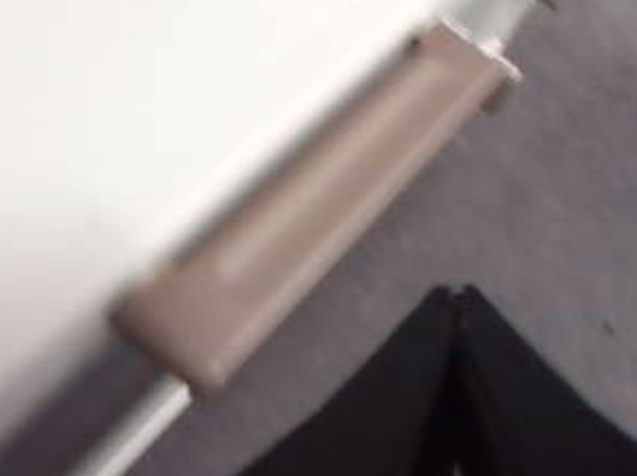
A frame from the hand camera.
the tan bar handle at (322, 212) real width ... 1.0 inches
